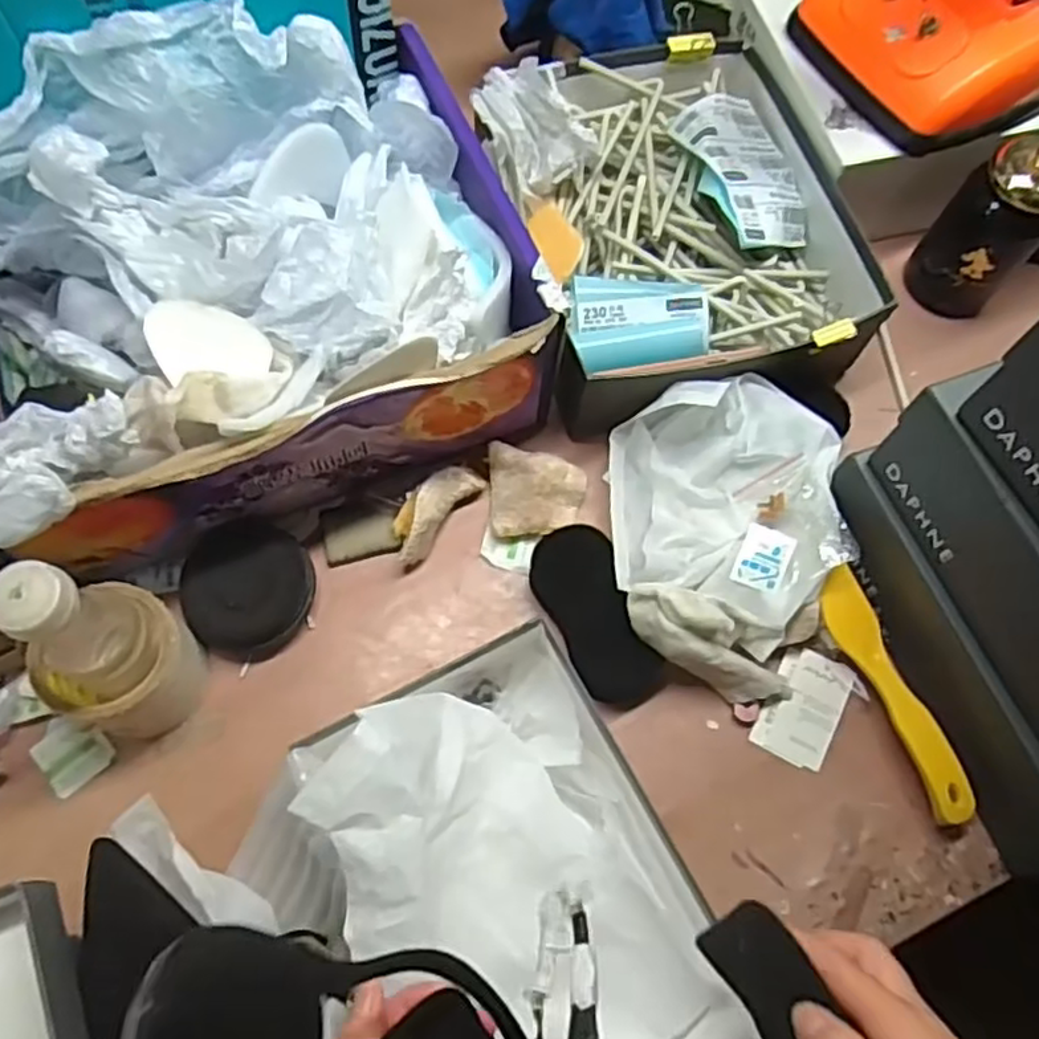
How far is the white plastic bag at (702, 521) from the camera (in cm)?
60.5
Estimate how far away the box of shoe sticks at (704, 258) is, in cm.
67.5
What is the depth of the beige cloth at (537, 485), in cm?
64.0
